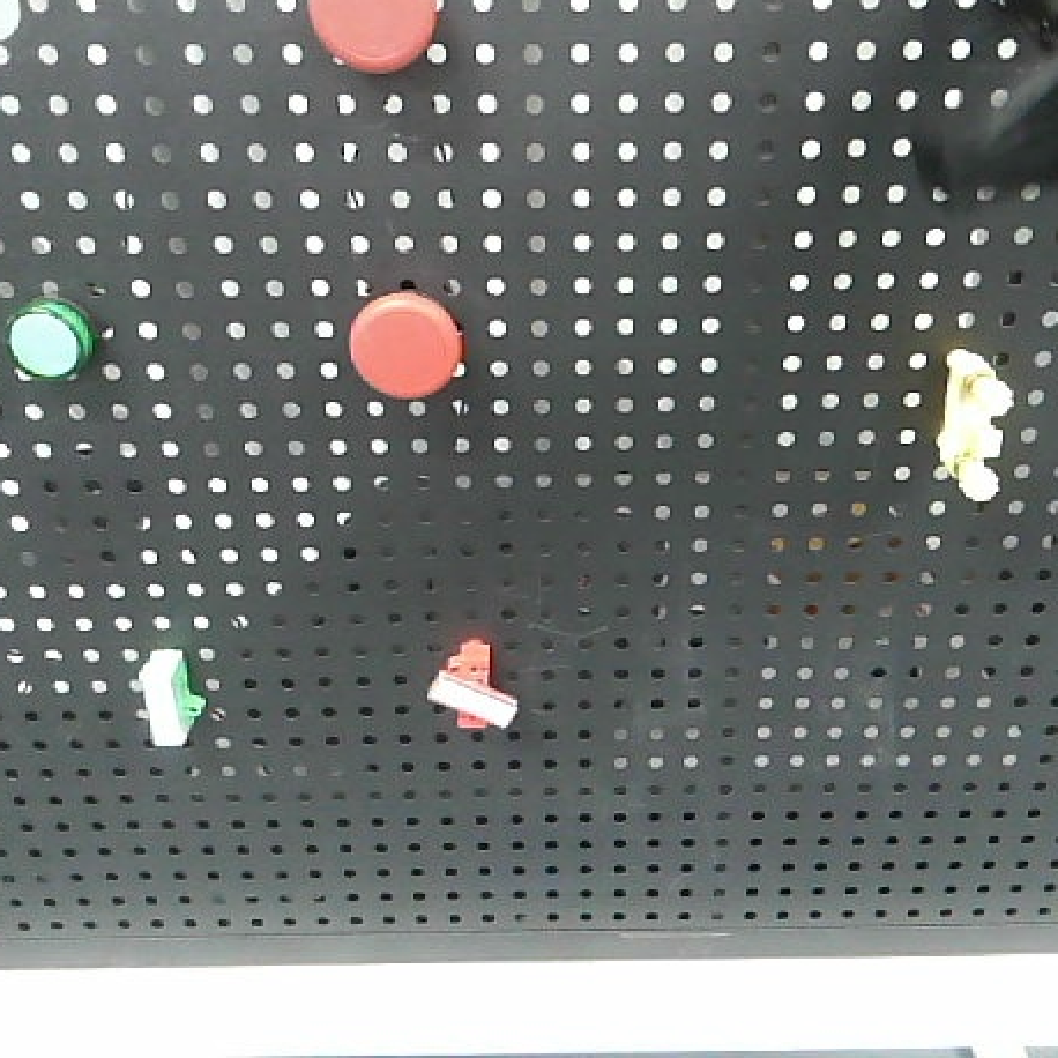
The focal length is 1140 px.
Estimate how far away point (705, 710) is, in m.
0.498
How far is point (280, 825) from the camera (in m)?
0.525
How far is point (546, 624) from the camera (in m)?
0.478
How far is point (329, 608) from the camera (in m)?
0.469
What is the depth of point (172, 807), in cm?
52.0
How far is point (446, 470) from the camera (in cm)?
44.4
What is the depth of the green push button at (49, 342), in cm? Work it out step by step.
Physical span: about 2.7 cm
Edges: (49, 303), (49, 380)
Apparent span = 380 - 303 = 77 px
Distance from the camera = focal length * physical span / apparent span = 1140 * 2.7 / 77 = 40.0 cm
